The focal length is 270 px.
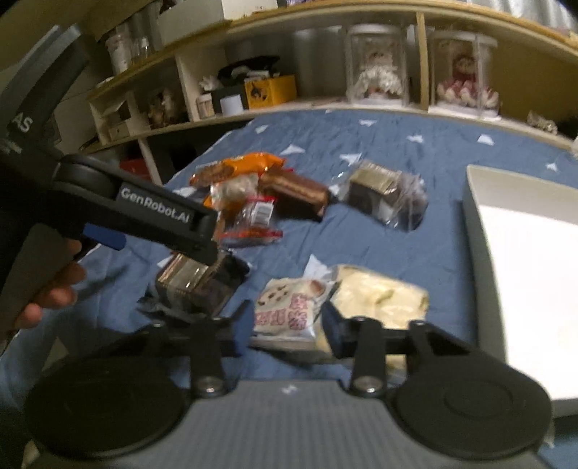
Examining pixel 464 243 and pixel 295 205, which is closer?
pixel 464 243

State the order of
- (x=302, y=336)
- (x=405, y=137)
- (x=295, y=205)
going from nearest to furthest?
(x=302, y=336) < (x=295, y=205) < (x=405, y=137)

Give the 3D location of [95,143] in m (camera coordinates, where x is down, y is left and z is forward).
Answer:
(-0.570, 1.079, 1.142)

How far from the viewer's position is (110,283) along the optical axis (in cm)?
23.9

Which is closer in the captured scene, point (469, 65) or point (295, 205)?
point (295, 205)

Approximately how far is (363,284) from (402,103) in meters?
0.568

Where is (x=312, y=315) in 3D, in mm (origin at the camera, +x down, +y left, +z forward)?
(46, -16, 174)

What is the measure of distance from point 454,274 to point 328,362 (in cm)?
14.6

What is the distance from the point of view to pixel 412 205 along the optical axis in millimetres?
260

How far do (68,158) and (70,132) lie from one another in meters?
2.205

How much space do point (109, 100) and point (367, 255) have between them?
134.7 cm

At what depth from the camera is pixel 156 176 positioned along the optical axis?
3.484 ft

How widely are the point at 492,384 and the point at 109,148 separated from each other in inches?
60.71

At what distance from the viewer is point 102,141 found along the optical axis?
1058mm

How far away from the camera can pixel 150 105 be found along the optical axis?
942mm

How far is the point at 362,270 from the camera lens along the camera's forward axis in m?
0.210

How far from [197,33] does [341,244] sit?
739mm

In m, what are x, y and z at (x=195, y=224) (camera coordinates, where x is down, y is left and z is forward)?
(-0.010, 0.045, 0.123)

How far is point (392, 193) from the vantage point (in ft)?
0.898

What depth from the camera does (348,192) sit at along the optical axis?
1.001 ft

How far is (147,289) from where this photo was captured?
22.1 cm

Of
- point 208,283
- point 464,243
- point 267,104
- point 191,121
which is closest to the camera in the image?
point 208,283

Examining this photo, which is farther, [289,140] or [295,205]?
[289,140]
